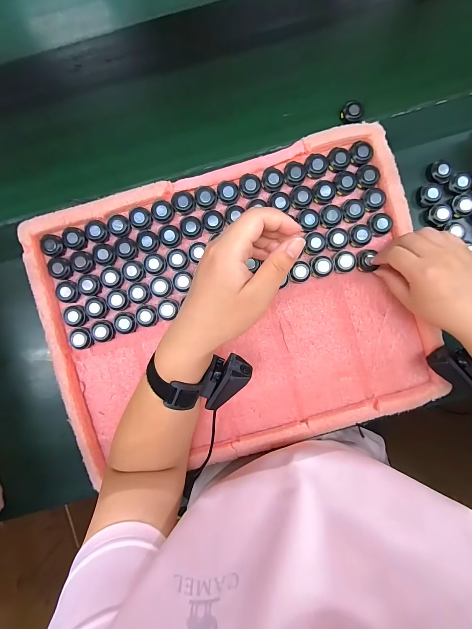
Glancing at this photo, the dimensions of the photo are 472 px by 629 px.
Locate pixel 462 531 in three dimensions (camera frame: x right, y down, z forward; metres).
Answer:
(0.172, 0.164, 0.210)

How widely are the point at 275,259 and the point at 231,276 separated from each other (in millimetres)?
36

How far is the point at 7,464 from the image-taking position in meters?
0.401

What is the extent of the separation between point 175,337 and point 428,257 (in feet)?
0.903

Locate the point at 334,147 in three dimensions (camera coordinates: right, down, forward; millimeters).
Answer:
(131, -223, 359)

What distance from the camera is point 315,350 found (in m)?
0.372

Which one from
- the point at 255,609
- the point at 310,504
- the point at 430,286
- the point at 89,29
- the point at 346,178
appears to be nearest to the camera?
the point at 255,609

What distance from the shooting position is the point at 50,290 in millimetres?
360

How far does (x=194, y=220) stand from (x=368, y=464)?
34.5 cm

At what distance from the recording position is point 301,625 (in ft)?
0.610

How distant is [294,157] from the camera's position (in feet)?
1.169

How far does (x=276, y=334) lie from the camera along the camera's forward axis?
37.3 cm

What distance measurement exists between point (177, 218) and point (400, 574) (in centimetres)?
40.7

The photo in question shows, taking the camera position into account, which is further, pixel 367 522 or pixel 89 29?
pixel 89 29

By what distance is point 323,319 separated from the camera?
0.372 meters

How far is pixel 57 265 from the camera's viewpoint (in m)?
0.351

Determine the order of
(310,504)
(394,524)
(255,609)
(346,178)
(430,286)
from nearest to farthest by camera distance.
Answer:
(255,609) < (394,524) < (310,504) < (430,286) < (346,178)

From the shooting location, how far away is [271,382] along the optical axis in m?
0.374

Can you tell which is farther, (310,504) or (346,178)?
(346,178)

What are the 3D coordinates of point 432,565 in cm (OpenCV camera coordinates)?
(14.0, 17.9, 19.7)

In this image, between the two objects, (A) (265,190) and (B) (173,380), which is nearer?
(B) (173,380)

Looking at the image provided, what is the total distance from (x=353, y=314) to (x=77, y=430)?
1.318 ft

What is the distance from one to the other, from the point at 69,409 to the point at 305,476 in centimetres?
30.1
